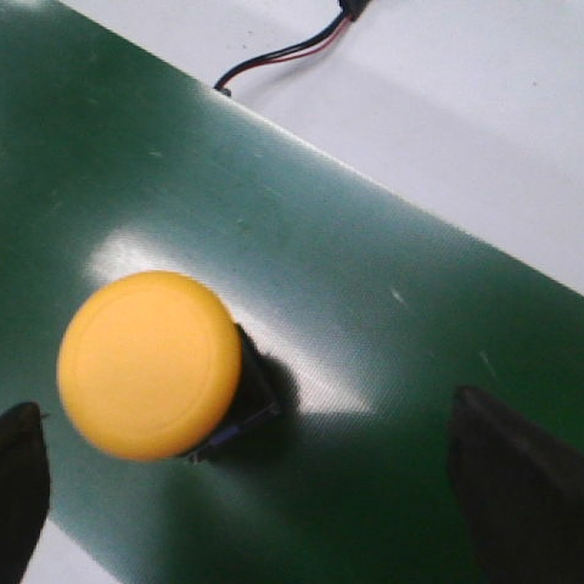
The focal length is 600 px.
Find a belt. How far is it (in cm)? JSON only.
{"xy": [366, 354], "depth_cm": 18.7}
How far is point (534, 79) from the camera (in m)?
0.277
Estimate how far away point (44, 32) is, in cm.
23.7
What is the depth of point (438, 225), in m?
0.193
